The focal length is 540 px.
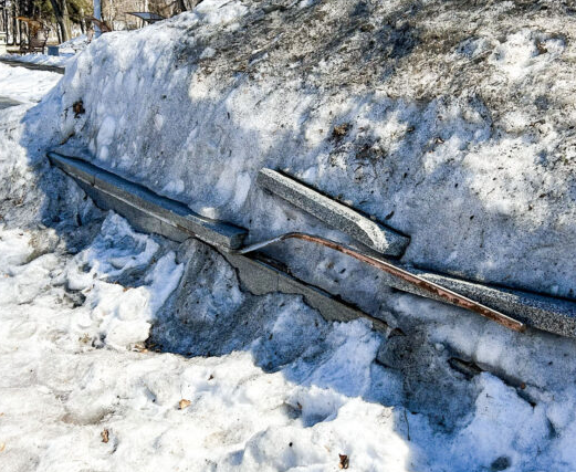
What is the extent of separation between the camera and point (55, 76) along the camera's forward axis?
1523cm

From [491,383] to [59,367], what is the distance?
9.92ft

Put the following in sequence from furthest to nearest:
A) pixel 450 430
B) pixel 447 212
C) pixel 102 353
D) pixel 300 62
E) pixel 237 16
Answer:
1. pixel 237 16
2. pixel 300 62
3. pixel 102 353
4. pixel 447 212
5. pixel 450 430

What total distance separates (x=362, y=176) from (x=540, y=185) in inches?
50.4

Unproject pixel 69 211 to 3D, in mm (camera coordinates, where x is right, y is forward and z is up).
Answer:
(-2560, 6383, 285)

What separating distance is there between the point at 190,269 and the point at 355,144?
72.2 inches

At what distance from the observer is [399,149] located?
400cm

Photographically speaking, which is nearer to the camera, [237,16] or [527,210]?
[527,210]

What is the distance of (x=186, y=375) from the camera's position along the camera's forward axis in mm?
3817

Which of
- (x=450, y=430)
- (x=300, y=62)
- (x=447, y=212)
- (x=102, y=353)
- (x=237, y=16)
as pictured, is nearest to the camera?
(x=450, y=430)

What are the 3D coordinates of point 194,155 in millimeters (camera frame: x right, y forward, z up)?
(-926, 5367, 796)

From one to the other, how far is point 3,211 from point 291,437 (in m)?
5.04

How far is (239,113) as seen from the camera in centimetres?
500

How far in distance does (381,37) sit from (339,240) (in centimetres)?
216

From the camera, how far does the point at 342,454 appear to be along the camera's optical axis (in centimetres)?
283

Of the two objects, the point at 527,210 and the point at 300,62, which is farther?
the point at 300,62

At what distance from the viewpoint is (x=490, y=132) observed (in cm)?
364

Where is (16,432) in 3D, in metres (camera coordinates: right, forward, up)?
(-1.67, 3.36, -1.21)

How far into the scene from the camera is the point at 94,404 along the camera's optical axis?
370 centimetres

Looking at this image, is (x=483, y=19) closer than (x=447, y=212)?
No

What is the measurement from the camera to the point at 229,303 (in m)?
4.51

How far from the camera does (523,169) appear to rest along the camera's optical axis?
336cm

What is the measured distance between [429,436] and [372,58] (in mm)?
3229
